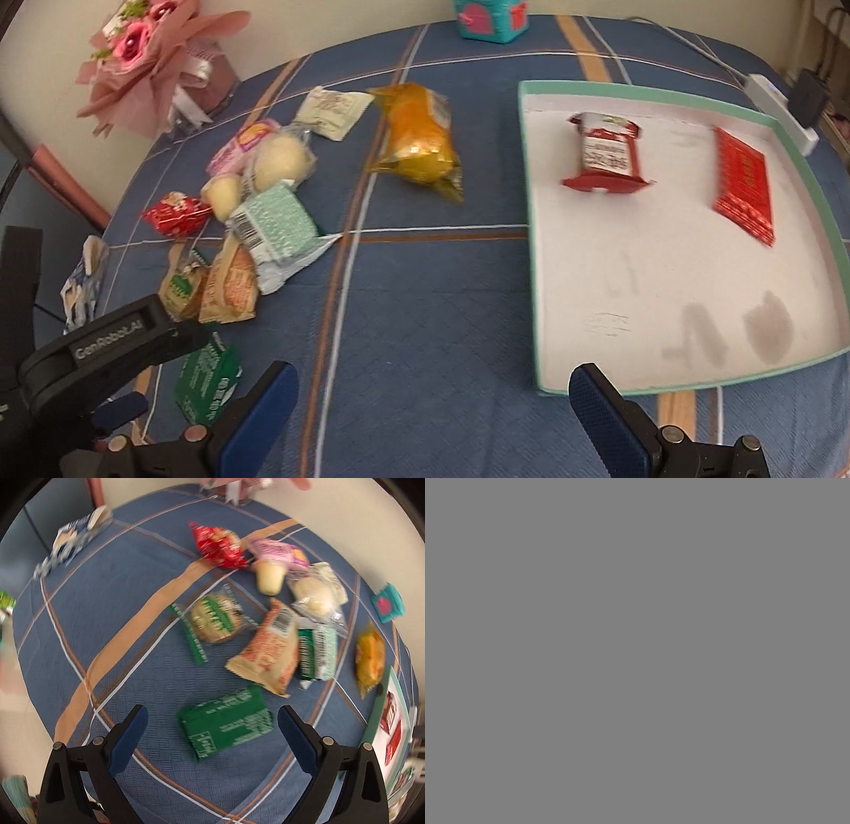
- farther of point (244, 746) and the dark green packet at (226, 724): point (244, 746)
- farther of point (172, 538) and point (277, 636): point (172, 538)
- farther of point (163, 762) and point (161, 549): point (161, 549)
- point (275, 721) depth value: 15 cm
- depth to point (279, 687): 14 cm
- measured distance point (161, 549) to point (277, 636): 21 cm
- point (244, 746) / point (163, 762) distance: 8 cm
